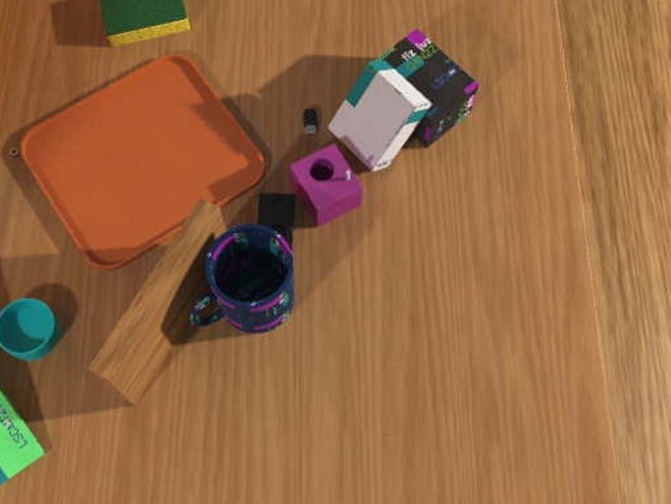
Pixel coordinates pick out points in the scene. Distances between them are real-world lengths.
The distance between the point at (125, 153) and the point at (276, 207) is 20.4 centimetres.
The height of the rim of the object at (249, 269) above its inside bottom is 10.4 centimetres.
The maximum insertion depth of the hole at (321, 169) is 4.6 centimetres.
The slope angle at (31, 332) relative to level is 0°.
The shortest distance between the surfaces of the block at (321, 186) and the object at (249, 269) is 6.9 centimetres.
